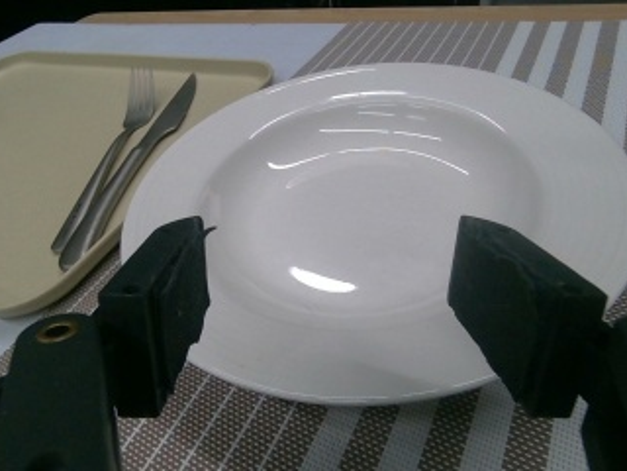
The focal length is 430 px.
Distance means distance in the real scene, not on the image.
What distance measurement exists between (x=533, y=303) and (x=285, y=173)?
7.13 inches

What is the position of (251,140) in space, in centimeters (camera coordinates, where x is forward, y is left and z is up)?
(24.0, 3.5, 5.4)

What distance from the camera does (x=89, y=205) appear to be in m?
0.26

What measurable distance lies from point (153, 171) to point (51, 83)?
0.30m

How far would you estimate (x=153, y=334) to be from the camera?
72 millimetres

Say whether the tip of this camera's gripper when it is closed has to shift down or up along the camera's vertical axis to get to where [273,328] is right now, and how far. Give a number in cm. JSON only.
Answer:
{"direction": "down", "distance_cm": 2.4}

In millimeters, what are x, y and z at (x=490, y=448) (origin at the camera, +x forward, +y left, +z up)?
(138, -57, -68)

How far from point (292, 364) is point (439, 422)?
56 millimetres

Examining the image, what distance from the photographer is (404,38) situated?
371 millimetres

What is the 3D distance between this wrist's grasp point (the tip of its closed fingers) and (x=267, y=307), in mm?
61

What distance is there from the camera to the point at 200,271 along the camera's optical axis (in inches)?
3.69

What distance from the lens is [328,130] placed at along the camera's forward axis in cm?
25.1

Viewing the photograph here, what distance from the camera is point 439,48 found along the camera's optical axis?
1.136 feet

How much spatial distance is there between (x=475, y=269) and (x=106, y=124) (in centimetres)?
33.4

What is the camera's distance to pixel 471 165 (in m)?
0.22

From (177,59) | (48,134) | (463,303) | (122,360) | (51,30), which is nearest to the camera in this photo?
(122,360)

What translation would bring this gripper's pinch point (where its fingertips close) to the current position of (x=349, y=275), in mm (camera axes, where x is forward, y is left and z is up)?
(75, -12, -9)

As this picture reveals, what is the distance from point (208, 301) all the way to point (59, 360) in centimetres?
4.1

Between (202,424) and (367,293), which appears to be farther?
(367,293)

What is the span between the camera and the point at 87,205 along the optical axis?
0.26 meters

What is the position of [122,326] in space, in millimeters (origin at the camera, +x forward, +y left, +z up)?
(69, 32, -15)

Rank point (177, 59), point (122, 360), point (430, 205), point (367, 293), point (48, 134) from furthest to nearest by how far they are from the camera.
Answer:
1. point (177, 59)
2. point (48, 134)
3. point (430, 205)
4. point (367, 293)
5. point (122, 360)

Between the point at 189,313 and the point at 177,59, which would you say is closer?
the point at 189,313

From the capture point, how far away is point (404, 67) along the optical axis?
255mm

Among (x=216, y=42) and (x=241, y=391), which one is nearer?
(x=241, y=391)

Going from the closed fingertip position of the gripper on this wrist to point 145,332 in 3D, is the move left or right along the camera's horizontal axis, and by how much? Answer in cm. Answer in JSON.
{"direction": "left", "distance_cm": 3.2}

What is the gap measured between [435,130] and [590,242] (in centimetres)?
10.8
